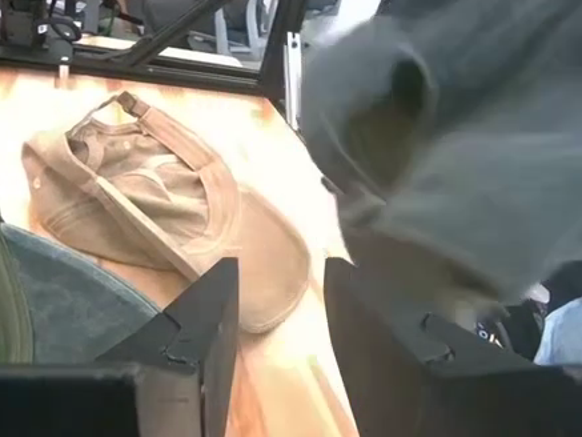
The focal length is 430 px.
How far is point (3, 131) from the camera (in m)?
0.44
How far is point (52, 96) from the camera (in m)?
0.53
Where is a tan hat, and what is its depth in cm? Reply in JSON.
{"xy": [160, 185], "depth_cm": 38.6}
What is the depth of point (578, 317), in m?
0.70
